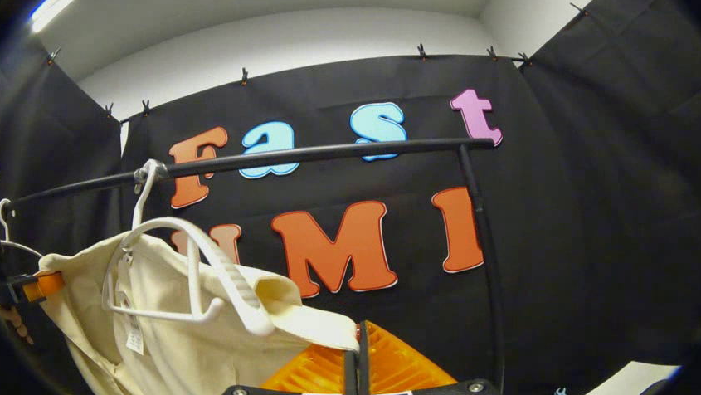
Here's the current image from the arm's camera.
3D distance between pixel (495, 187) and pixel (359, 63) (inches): 35.0
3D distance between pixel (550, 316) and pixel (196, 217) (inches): 59.5
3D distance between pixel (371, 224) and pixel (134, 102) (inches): 102.0
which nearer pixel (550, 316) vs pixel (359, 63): pixel (550, 316)
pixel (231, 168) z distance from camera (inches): 11.7
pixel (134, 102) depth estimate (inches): 69.4
